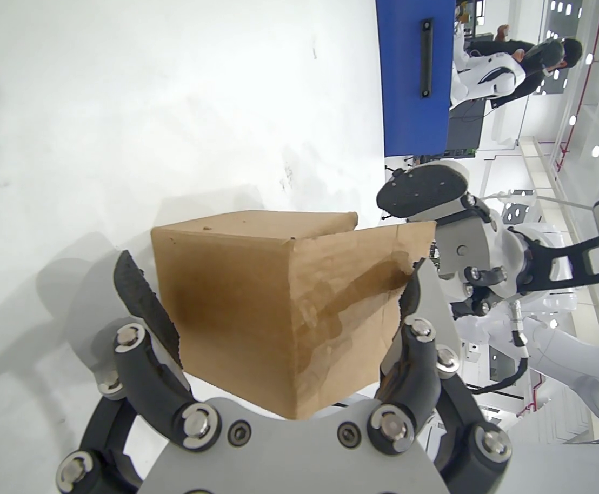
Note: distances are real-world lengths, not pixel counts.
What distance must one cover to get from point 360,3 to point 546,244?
0.395 metres

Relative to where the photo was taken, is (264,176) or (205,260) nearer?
(205,260)

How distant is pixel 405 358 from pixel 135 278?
100mm

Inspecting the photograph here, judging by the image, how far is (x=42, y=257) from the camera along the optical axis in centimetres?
8.6

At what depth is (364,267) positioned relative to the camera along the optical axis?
11.1 centimetres

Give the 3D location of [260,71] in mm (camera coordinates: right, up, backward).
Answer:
(-28, 128, -187)

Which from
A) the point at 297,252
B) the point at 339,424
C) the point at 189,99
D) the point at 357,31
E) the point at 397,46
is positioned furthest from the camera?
the point at 397,46

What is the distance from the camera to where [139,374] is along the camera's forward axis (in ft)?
0.229

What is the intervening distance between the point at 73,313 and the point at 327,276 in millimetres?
102

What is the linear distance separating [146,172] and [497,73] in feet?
8.016

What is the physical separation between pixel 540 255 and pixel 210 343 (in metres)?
0.271

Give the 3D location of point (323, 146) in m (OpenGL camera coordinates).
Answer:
(0.027, 0.113, -0.295)

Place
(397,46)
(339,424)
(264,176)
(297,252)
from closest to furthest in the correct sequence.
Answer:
1. (339,424)
2. (297,252)
3. (264,176)
4. (397,46)

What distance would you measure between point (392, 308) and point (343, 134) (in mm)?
282

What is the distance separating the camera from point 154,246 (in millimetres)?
122

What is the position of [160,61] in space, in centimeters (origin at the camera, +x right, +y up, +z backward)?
(-6.6, 8.9, -11.9)

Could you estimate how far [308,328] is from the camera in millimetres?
95

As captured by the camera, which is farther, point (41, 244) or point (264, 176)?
point (264, 176)

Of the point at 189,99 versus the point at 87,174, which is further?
the point at 189,99

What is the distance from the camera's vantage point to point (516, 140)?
582.0 cm

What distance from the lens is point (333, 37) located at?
0.293 m

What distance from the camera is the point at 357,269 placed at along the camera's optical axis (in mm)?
108

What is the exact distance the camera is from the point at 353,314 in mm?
113
